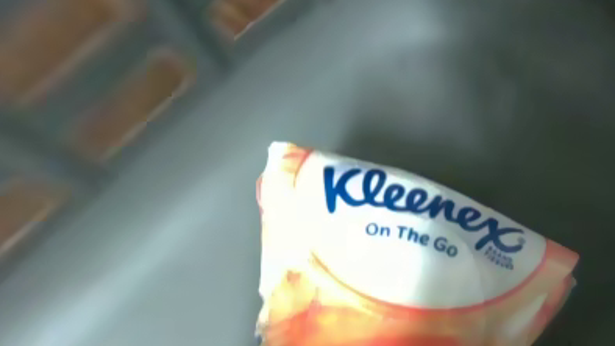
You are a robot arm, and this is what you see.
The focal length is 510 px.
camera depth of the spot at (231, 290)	0.11 metres
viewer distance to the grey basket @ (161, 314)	0.11 metres
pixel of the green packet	green packet not found
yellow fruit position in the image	yellow fruit not visible
